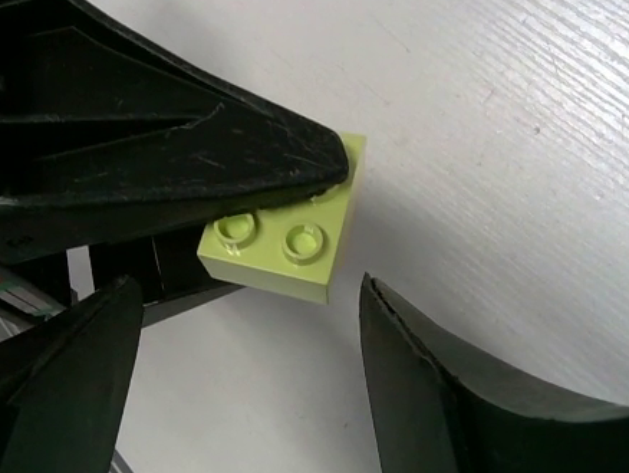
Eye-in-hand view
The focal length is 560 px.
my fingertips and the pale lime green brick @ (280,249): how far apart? 2.5 centimetres.
